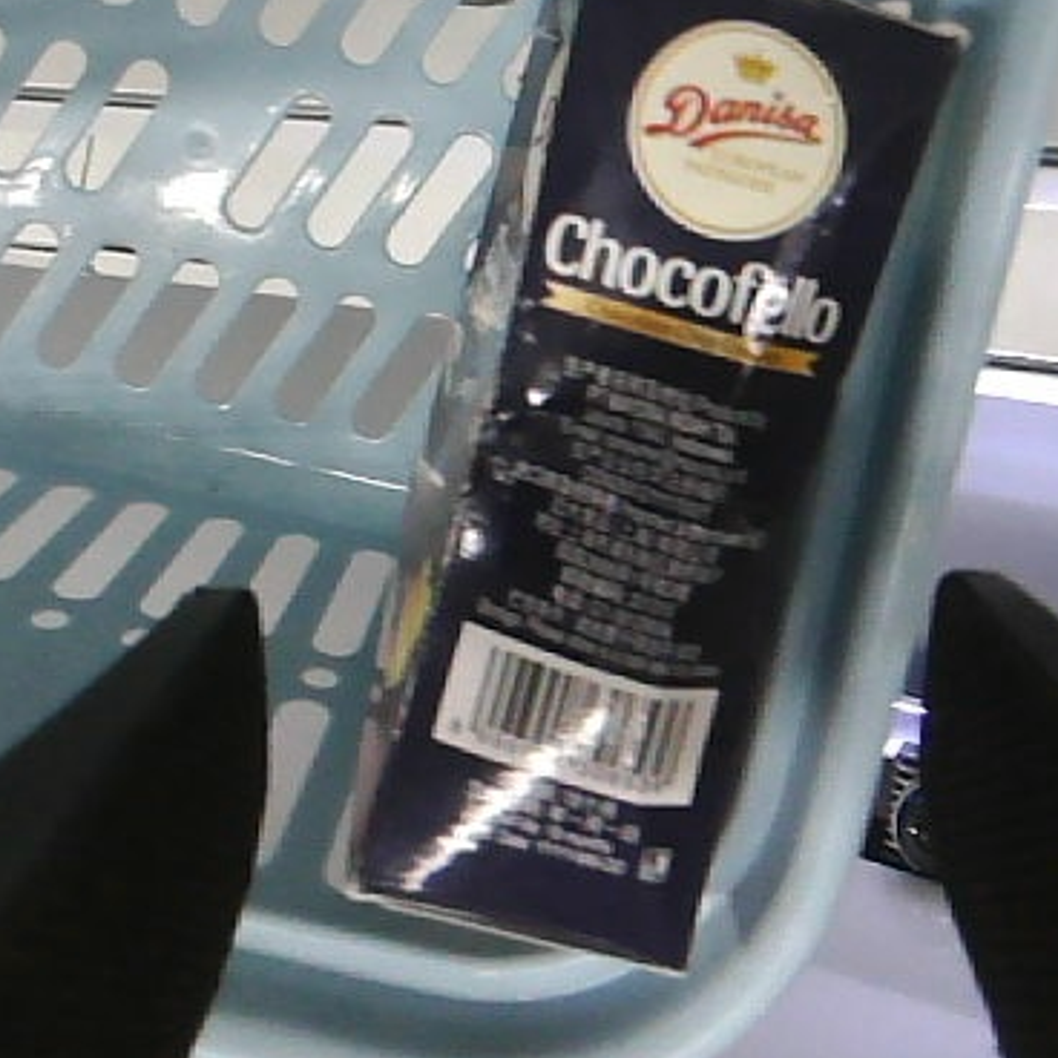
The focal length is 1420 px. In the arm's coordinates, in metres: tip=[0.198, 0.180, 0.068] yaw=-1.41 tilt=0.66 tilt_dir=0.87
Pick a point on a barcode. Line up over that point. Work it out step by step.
Barcode: pixel (570, 717)
Going straight down, the gripper lands at: (728, 653)
Gap right in the picture ≈ -0.016 m
Gap up in the picture ≈ -0.007 m
Picture right, in the arm's axes = (cos(yaw), sin(yaw)) = (cos(-1.41), sin(-1.41)) = (0.160, -0.987)
Picture up, in the arm's axes = (-sin(yaw), cos(yaw)) = (0.987, 0.160)
Move = gap right · picture right + gap up · picture up = -0.016 · (0.160, -0.987) + (-0.007) · (0.987, 0.160) = (-0.009, 0.015) m
New position = tip + move = (0.198, 0.180) + (-0.009, 0.015) = (0.189, 0.195) m
Distance to move = √((-0.009)² + 0.015²) = 0.017 m
Lined up already (within 0.02 m)? 0.017 < 0.02, so yes
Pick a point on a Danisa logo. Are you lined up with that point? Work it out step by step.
Danisa logo: pixel (737, 119)
Going straight down, the gripper lands at: (728, 653)
Gap right in the picture ≈ 0.008 m
Gap up in the picture ≈ 0.053 m
Picture right, in the arm's axes = (cos(yaw), sin(yaw)) = (cos(-1.41), sin(-1.41)) = (0.160, -0.987)
Picture up, in the arm's axes = (-sin(yaw), cos(yaw)) = (0.987, 0.160)
Move = gap right · picture right + gap up · picture up = 0.008 · (0.160, -0.987) + 0.053 · (0.987, 0.160) = (0.054, 0.001) m
New position = tip + move = (0.198, 0.180) + (0.054, 0.001) = (0.252, 0.181) m
Distance to move = √(0.054² + 0.001²) = 0.054 m
Lined up (within 0.02 m)? 0.054 ≥ 0.02, so no
